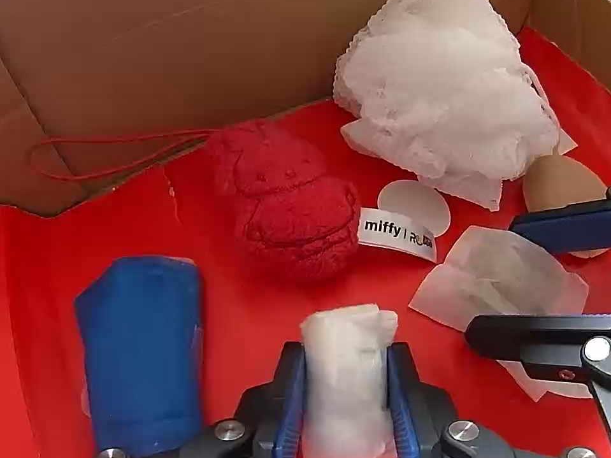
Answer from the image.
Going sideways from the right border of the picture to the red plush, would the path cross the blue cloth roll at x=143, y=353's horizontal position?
No.
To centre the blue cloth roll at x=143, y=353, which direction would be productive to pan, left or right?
Left.
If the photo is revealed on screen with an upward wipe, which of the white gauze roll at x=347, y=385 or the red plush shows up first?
The white gauze roll.
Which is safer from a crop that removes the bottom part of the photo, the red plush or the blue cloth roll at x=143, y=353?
The red plush.
